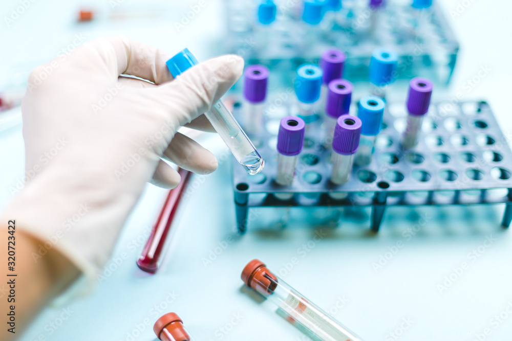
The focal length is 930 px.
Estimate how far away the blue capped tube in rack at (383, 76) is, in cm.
62.4
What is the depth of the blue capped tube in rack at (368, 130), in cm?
59.1
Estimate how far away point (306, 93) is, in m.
0.609
